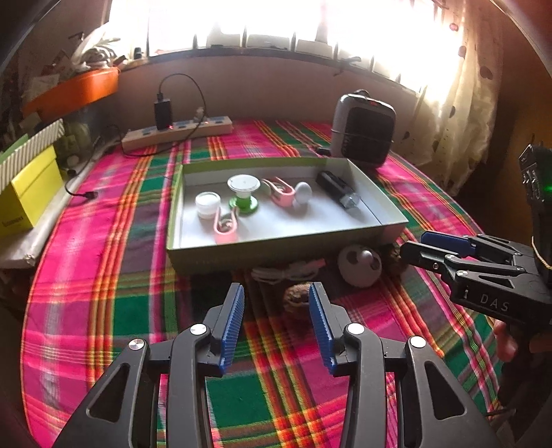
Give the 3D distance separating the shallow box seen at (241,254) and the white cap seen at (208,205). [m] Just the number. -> 0.079
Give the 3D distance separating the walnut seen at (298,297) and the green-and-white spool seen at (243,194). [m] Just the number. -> 0.126
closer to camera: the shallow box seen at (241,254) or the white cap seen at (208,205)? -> shallow box
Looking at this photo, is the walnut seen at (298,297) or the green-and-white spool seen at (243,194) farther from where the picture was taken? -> green-and-white spool
